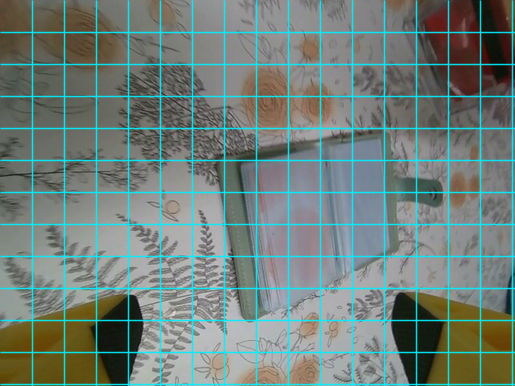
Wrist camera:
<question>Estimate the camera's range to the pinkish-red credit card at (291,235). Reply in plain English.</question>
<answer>I'd say 20.3 centimetres.</answer>
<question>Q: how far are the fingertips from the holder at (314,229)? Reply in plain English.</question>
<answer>Approximately 12.6 centimetres.</answer>
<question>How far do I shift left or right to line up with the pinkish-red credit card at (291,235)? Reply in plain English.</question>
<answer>Around 1.8 centimetres right.</answer>
